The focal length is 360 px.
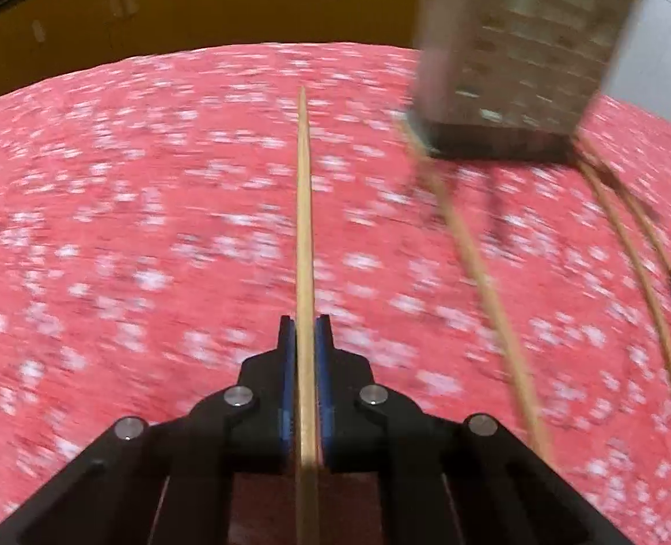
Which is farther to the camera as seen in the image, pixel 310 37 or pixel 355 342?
pixel 310 37

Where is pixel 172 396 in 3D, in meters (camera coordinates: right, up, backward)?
(-0.057, -0.046, -0.111)

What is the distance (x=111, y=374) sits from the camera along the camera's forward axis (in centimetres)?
11.1

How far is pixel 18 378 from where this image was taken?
0.10 meters

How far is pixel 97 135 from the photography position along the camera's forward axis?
0.623 feet

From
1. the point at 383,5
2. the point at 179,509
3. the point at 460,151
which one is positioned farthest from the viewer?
the point at 383,5

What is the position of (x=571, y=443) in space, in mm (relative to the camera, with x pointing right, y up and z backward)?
(98, -72, -109)

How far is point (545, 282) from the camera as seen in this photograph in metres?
0.15

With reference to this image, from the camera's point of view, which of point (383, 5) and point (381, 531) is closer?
point (381, 531)

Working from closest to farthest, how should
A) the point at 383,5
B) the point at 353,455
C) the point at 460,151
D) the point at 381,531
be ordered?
the point at 353,455 < the point at 381,531 < the point at 460,151 < the point at 383,5

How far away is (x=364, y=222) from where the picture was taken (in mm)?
162

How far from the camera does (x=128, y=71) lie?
24.2 centimetres

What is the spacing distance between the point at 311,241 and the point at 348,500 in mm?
98

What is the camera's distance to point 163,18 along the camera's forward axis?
894mm

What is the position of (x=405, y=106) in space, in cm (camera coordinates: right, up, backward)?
(5.1, 11.4, -22.4)

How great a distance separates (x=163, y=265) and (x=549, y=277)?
18.1cm

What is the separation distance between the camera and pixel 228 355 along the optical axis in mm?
123

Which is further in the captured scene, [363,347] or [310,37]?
[310,37]

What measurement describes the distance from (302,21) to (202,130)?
1153mm

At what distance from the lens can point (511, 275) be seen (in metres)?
0.15

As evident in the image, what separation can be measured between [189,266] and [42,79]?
5.145 feet

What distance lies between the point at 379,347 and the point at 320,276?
38 millimetres

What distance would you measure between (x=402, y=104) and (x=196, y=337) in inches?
7.90
